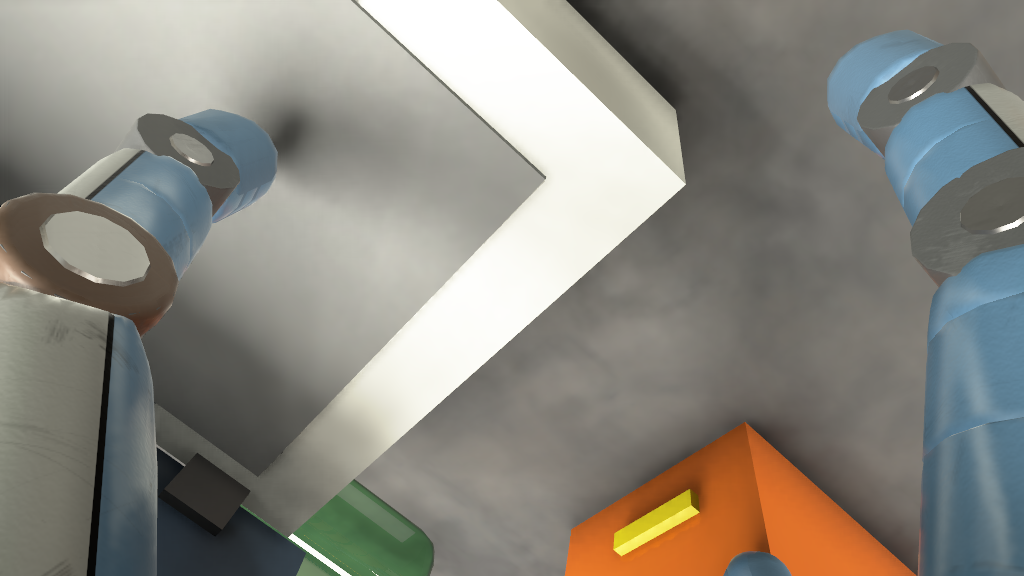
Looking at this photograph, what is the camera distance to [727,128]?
0.217m

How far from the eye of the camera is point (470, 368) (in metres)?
0.186

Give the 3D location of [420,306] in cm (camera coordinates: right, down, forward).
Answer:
(-2.6, 0.5, 17.7)

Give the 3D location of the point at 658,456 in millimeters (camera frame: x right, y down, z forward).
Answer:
(68, 78, 290)

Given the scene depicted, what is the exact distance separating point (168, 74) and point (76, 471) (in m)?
0.132

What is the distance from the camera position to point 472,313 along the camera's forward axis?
0.177 m

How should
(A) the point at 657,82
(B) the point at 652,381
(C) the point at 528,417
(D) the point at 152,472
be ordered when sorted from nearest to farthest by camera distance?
1. (D) the point at 152,472
2. (A) the point at 657,82
3. (B) the point at 652,381
4. (C) the point at 528,417

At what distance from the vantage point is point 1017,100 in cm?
9.3

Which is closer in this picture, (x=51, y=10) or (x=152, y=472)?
(x=152, y=472)

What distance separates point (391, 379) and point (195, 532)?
0.094 metres

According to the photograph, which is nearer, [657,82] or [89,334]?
[89,334]

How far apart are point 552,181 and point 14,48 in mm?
146

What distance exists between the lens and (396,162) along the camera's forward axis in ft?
0.518

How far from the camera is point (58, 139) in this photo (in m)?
0.175

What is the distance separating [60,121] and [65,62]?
17 millimetres

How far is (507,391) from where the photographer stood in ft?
0.950

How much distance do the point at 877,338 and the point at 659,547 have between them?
4.74 inches

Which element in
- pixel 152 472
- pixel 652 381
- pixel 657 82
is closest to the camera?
pixel 152 472

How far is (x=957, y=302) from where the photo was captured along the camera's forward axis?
0.071 metres

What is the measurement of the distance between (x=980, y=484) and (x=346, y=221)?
0.147 meters

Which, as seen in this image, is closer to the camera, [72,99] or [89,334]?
[89,334]

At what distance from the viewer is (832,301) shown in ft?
0.782

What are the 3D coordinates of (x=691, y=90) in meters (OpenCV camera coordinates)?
(0.061, -0.067, 0.213)
